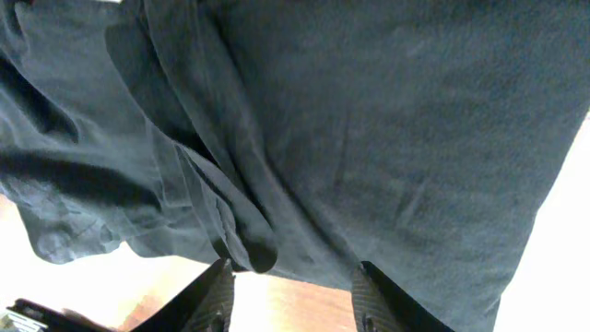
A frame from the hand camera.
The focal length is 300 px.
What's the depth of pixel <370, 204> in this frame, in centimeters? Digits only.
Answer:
19.5
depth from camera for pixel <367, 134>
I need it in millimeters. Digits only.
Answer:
178
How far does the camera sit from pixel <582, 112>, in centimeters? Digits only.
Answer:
13.9
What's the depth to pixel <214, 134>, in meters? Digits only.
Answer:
0.196
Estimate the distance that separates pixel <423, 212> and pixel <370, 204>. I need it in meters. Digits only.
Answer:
0.032
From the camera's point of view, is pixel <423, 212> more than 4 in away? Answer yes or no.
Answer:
Yes
